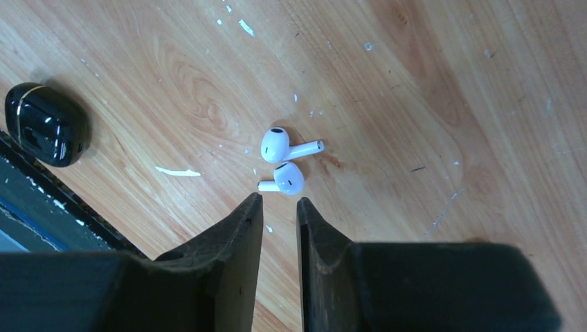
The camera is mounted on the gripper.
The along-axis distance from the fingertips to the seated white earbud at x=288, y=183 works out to 1.4 cm.
